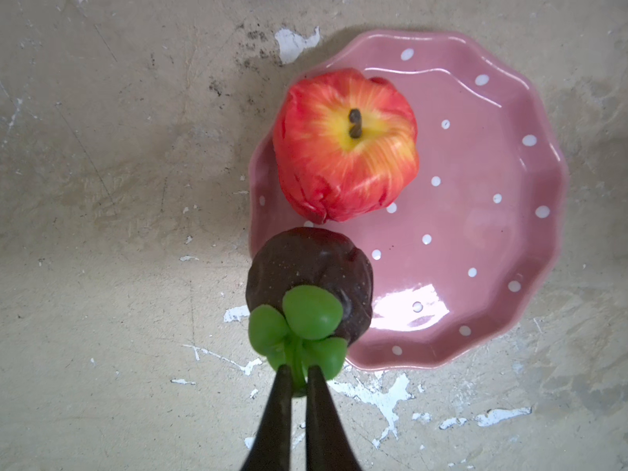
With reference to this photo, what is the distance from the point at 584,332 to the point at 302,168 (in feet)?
0.80

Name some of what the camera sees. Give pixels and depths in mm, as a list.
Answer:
- red apple (345, 146): 108 mm
- dark purple fruit (311, 269): 107 mm

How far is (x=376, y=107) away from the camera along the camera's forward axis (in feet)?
0.36

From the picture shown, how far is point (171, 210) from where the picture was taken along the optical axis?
0.596ft

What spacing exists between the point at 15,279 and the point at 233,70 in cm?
21.2

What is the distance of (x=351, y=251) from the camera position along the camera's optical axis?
0.12 meters

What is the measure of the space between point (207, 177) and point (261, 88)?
6.8cm

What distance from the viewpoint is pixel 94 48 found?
0.552ft

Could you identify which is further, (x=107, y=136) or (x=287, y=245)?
(x=107, y=136)

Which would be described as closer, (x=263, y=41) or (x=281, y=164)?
(x=281, y=164)

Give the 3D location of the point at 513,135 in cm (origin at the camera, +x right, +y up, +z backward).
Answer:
(12.7, 6.0, -17.7)

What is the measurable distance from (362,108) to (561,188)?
14.6 cm

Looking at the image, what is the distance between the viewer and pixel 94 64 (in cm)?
16.9

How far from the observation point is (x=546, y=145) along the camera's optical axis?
169mm

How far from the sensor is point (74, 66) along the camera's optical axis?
16.9cm

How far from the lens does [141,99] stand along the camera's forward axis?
173 mm

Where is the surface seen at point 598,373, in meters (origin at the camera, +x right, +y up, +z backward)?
(0.212, -0.096, -0.212)

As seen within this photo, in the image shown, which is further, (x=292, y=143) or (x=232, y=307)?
(x=232, y=307)
